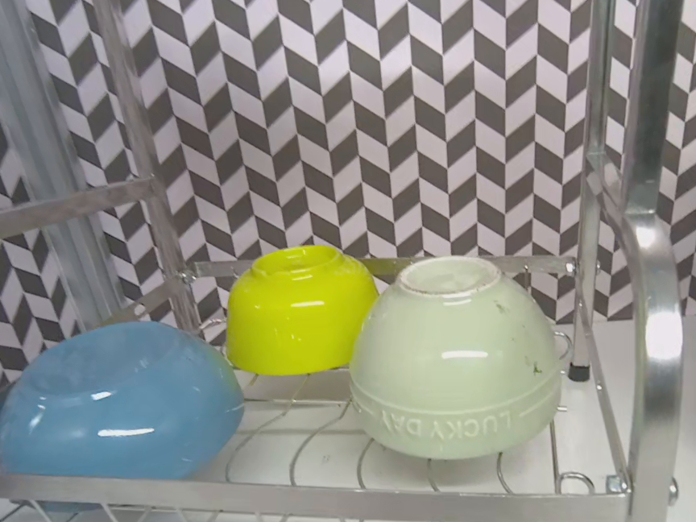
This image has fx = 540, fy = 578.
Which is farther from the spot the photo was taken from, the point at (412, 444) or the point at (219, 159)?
point at (219, 159)
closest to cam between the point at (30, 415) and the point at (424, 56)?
point at (30, 415)
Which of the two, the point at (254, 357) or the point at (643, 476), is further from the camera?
point at (254, 357)
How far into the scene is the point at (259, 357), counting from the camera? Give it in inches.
13.4
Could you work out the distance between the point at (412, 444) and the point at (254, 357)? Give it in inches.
5.2
